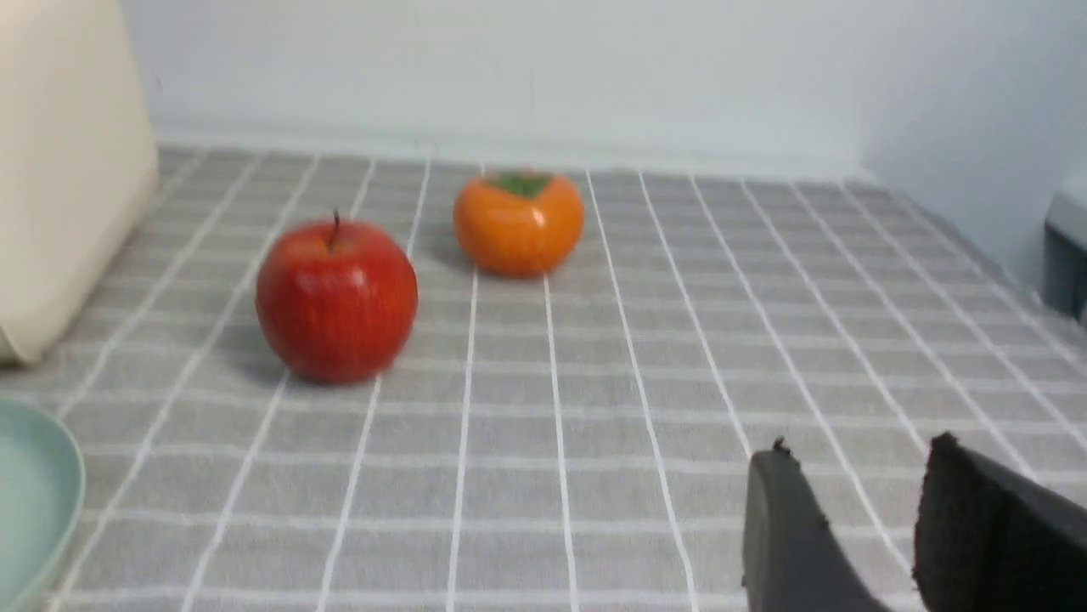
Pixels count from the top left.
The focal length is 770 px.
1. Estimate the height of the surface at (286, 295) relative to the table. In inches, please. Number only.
2.2
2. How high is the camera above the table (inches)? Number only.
9.8
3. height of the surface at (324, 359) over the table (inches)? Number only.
1.0
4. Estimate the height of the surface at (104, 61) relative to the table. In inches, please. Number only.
4.9
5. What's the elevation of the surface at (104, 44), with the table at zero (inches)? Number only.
5.3
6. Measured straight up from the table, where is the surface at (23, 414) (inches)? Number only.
0.7
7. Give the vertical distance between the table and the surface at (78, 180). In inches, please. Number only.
3.1
